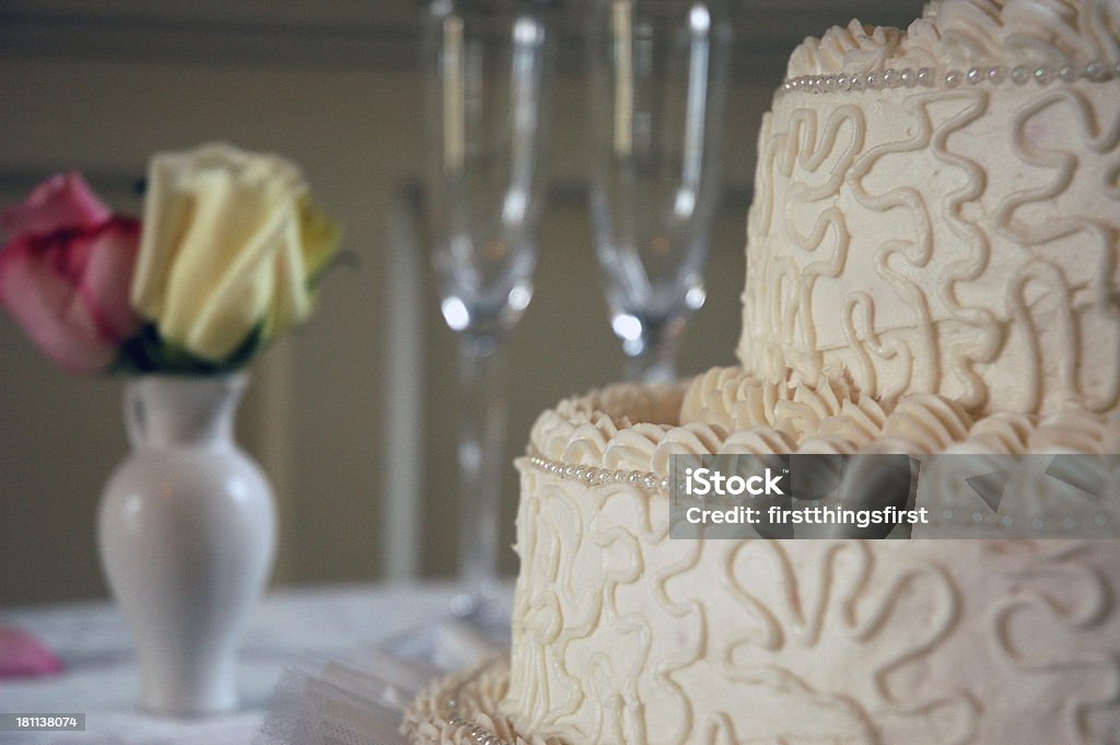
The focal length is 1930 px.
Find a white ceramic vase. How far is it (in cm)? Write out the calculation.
Pixel: (186, 538)
Edges: (183, 376), (189, 712)
Size in pixels = sqrt((189 - 183)^2 + (712 - 376)^2) = 336 px
Real size: about 10.0 cm
Depth = focal length * real size / size in pixels = 1930 * 10.0 / 336 = 57.4 cm
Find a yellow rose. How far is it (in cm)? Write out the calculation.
Pixel: (229, 247)
Edges: (201, 358), (251, 153)
Size in pixels = sqrt((251 - 201)^2 + (358 - 153)^2) = 211 px
Real size: about 6.2 cm
Depth = focal length * real size / size in pixels = 1930 * 6.2 / 211 = 56.7 cm
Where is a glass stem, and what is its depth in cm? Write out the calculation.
Pixel: (479, 473)
Edges: (477, 620), (486, 340)
Size in pixels = sqrt((486 - 477)^2 + (620 - 340)^2) = 280 px
Real size: about 10.6 cm
Depth = focal length * real size / size in pixels = 1930 * 10.6 / 280 = 73.1 cm
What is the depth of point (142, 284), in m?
0.562
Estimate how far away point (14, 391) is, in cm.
94.9
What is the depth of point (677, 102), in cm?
64.4
